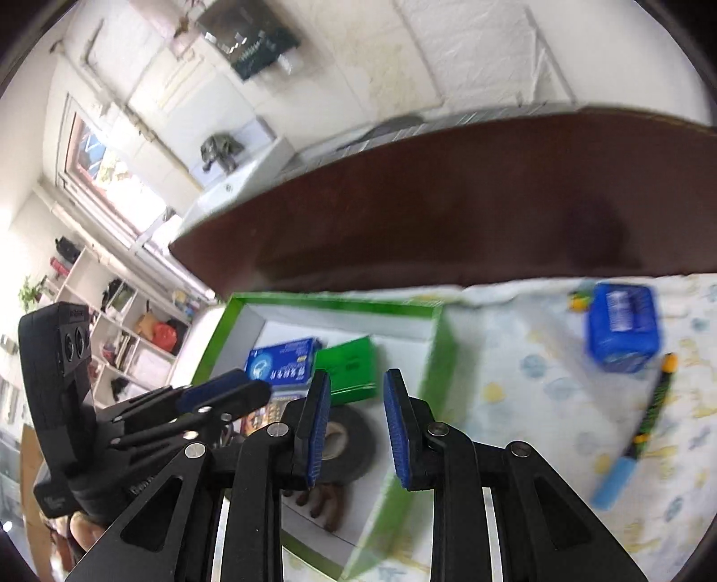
<question>Which is nearest the camera out of the point at [492, 298] and the point at [236, 331]?</question>
<answer>The point at [492, 298].</answer>
<question>Checking: how far is the point at [390, 400] from the point at [525, 139]?</question>
<answer>0.154 m.</answer>
<question>Need depth of the point at [390, 400] from the camera.</question>
<answer>0.101 m.</answer>
<question>Report the depth value at the point at [192, 453].</question>
<answer>0.062 m.</answer>
